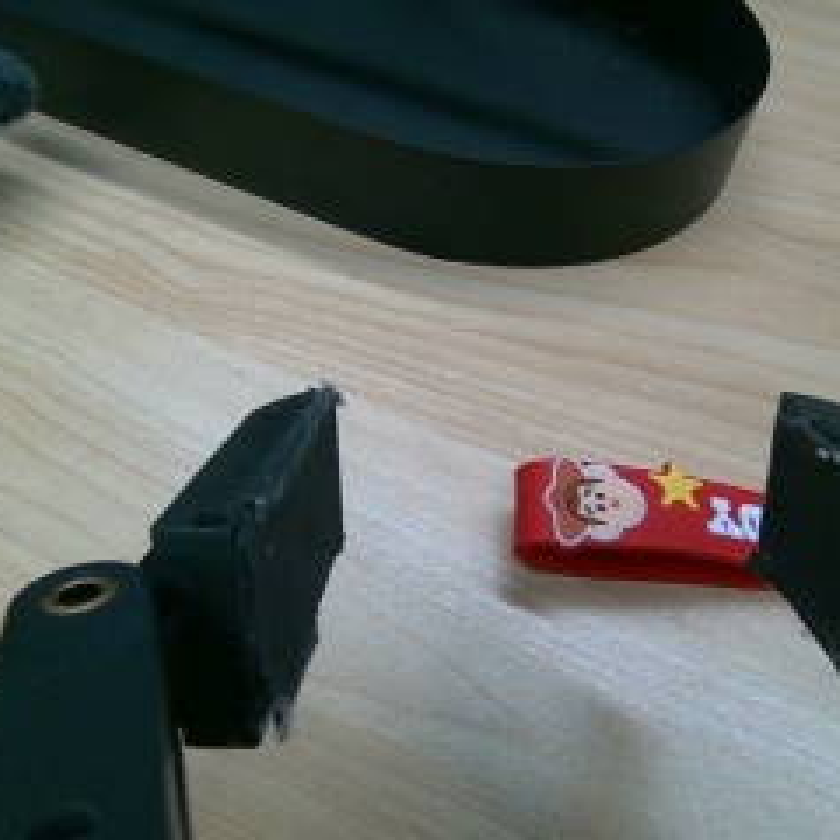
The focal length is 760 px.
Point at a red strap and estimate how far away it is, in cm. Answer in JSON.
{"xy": [621, 523], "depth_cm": 13.1}
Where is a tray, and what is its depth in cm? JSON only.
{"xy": [505, 131], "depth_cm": 22.6}
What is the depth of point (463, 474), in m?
0.152
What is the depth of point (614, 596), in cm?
13.8
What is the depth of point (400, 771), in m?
0.116
